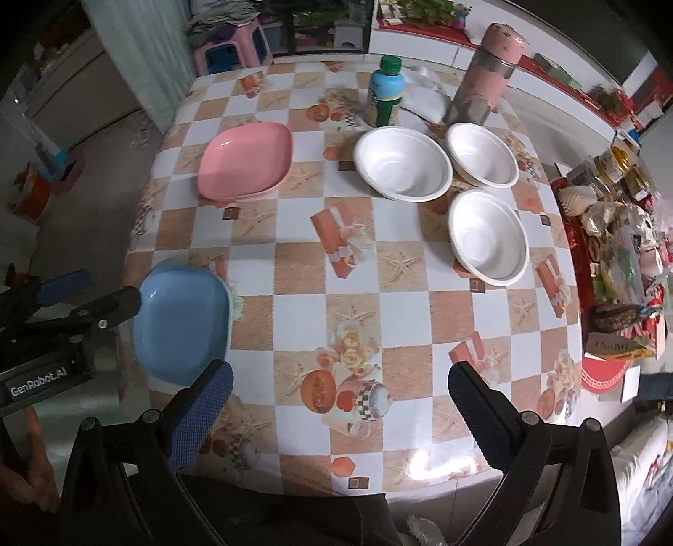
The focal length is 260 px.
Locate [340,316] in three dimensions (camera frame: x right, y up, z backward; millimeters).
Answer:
(1, -34, -293)

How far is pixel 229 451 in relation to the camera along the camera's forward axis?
0.251 metres

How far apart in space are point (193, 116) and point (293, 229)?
0.329 m

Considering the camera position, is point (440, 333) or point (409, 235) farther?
point (409, 235)

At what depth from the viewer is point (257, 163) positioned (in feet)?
1.091

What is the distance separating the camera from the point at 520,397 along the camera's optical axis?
0.273 meters

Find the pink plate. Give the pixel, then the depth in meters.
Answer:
(246, 166), 0.331 meters

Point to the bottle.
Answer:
(385, 99)

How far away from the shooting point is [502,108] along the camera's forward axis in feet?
1.258

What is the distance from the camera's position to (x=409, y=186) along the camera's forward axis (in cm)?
33.1

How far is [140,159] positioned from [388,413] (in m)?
1.557

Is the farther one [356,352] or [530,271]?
[530,271]

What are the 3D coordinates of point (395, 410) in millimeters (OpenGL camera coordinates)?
(65, -143, -271)

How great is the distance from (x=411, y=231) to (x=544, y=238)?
0.786ft

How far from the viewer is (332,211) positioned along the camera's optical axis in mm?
320

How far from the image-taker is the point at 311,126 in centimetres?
35.2

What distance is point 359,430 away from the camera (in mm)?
265

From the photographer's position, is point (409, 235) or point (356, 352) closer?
point (356, 352)

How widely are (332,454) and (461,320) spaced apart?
22.5 cm

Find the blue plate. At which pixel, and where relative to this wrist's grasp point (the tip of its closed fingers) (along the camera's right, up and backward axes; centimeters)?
(183, 321), offset (-19.2, -0.6, -14.7)

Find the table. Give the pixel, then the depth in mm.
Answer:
(358, 261), 307 mm
